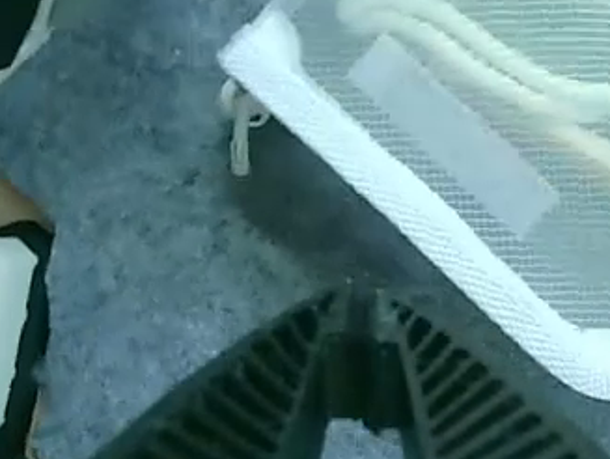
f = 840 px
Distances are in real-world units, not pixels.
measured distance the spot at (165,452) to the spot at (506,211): 13.2 centimetres.
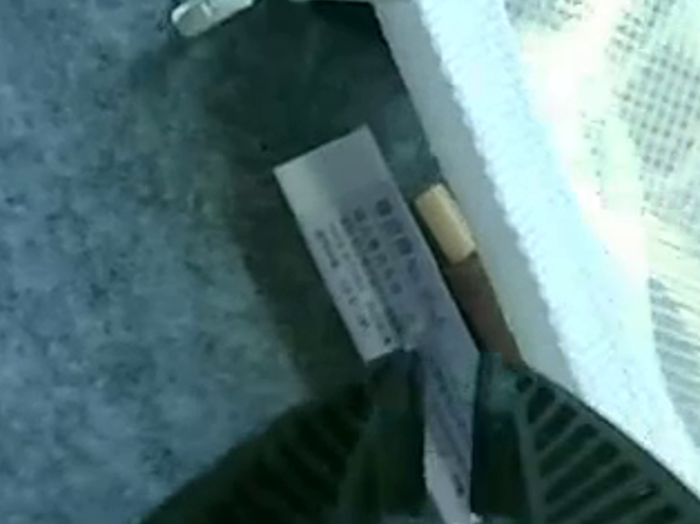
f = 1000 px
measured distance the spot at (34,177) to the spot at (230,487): 7.4 centimetres.
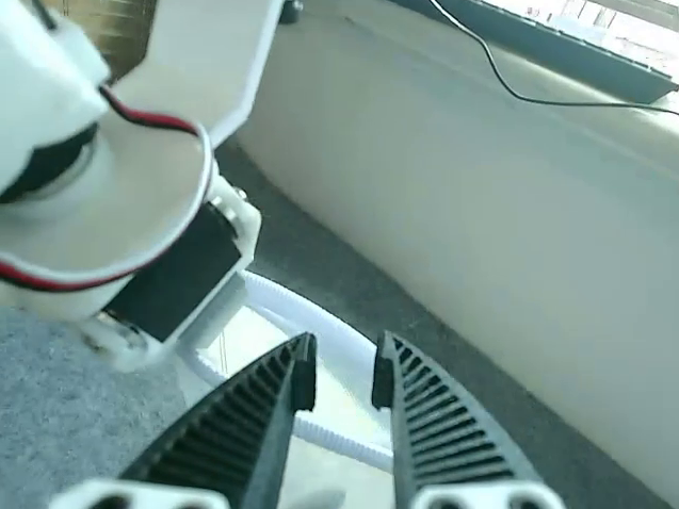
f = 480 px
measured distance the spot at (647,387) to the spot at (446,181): 24.1 centimetres.
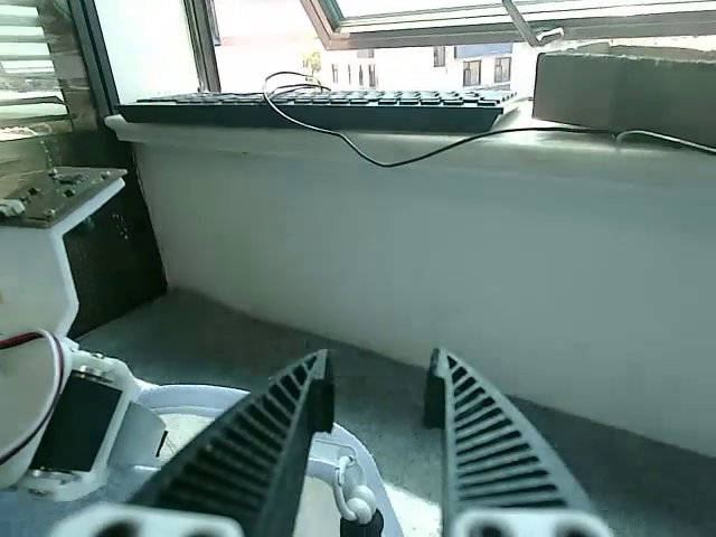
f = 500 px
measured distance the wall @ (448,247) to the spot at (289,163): 18.9 centimetres.
